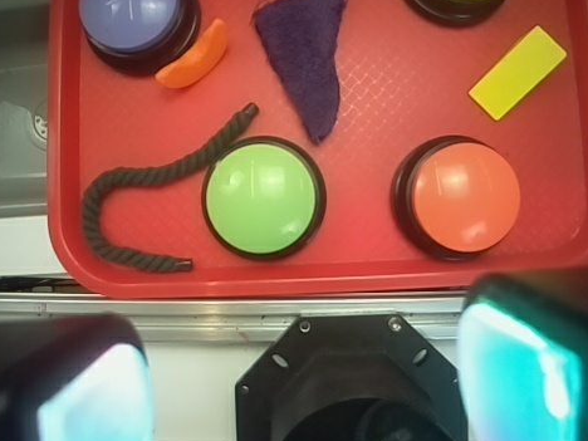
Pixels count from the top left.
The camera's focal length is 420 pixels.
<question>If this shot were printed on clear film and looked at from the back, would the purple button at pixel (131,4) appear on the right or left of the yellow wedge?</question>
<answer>right</answer>
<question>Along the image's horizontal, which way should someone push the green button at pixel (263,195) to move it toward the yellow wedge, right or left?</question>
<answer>right</answer>
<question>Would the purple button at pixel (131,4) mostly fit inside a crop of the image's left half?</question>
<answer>yes</answer>
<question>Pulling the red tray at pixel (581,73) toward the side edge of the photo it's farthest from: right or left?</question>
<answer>left</answer>
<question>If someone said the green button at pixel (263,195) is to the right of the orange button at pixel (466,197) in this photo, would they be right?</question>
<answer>no</answer>
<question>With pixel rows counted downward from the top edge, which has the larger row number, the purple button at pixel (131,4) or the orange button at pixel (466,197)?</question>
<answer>the orange button</answer>
